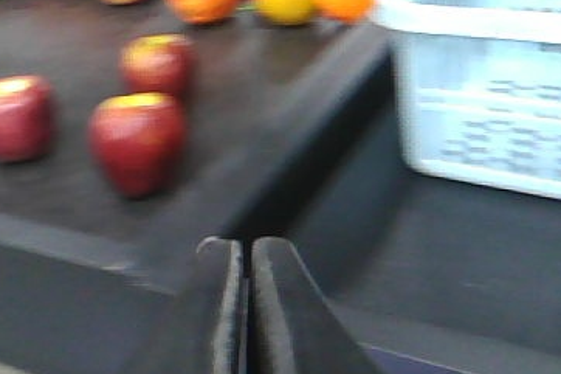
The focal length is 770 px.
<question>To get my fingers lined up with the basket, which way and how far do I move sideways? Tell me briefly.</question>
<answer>From here, 19.1 centimeters right.</answer>
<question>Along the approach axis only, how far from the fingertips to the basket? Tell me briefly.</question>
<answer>37.4 centimeters from the fingertips.</answer>
